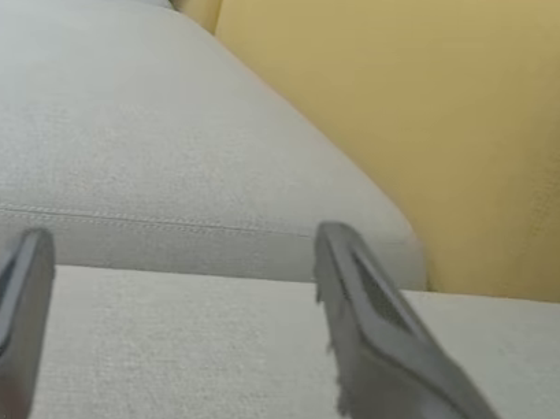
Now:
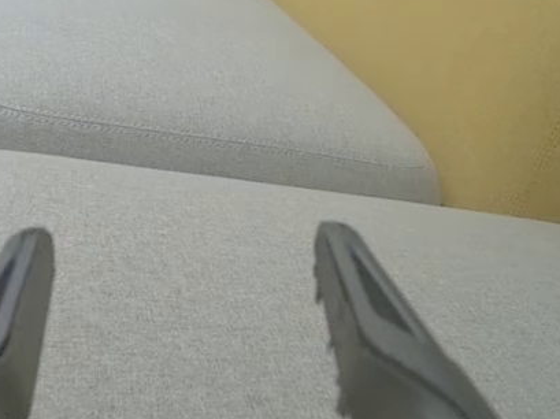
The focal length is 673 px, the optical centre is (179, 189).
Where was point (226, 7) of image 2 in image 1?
[195, 73]
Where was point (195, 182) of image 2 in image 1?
[166, 291]
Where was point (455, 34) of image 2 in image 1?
[431, 100]
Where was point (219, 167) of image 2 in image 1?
[193, 255]
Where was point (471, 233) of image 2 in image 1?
[467, 331]
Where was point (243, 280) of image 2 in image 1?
out of view
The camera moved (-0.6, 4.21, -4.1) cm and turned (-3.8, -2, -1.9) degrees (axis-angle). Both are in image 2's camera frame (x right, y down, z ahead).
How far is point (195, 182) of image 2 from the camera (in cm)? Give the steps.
Match in image 1: (166, 291)
Lens distortion: small
With the camera's turn undone = (166, 291) rotated by (3.8, 2, 1.9) degrees = (187, 246)
Disparity in y = 246 − 182 = 64 px
Pixels from centre = 246 − 189 = 57 px
Depth = (focal length × move down − pixels from centre × move ahead) ÷ disparity = (673 × 4.21 − 57 × (-4.1)) ÷ 64 = (2833.33 − (-233.7)) ÷ 64 = 3067.03 ÷ 64 = 47.9 cm
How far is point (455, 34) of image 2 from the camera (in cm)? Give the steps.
Match in image 1: (431, 100)
Lens distortion: small
With the camera's turn undone = (431, 100) rotated by (3.8, 2, 1.9) degrees = (465, 62)
Disparity in y = 62 − 34 = 28 px
Pixels from centre = 62 − 189 = -127 px
Depth = (focal length × move down − pixels from centre × move ahead) ÷ disparity = (673 × 4.21 − (-127) × (-4.1)) ÷ 28 = (2833.33 − 520.7) ÷ 28 = 2312.63 ÷ 28 = 82.6 cm
